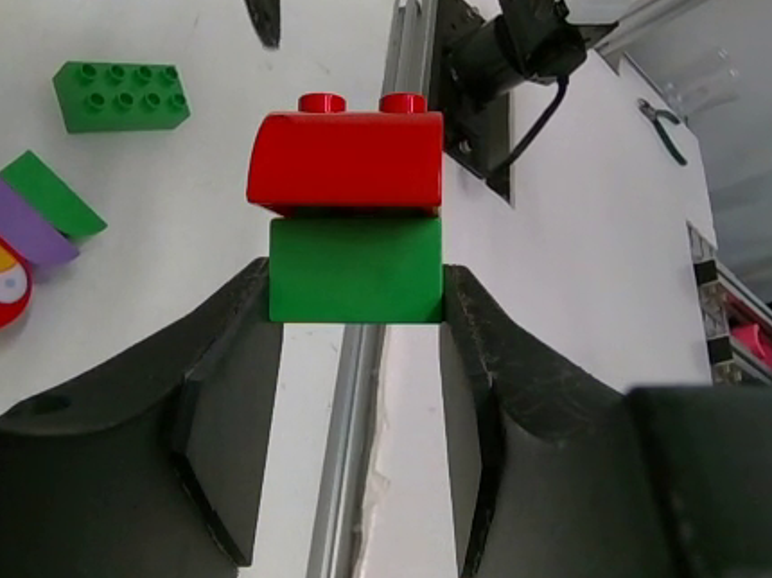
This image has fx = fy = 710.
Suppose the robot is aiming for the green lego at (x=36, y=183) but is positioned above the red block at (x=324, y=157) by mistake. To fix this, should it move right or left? left
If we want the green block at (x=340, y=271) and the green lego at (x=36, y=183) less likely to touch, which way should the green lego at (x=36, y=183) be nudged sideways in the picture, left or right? left
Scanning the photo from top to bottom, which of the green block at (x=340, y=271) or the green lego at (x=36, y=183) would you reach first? the green lego
